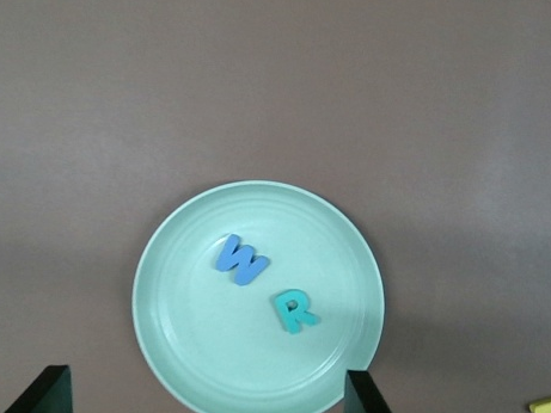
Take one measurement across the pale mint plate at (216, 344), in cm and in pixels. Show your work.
Actual span ≈ 20.0 cm
Edge pixels: (133, 304), (383, 304)
Span in pixels = 383 − 133 = 250 px
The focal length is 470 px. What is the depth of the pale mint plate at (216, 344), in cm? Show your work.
Distance = focal length × actual span / span in pixels = 470 × 20.0 / 250 = 37.6 cm
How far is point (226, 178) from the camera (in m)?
0.395
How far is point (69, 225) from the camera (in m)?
0.406
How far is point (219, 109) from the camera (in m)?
0.394
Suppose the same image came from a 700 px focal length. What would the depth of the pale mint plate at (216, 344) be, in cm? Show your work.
Distance = focal length × actual span / span in pixels = 700 × 20.0 / 250 = 56.0 cm
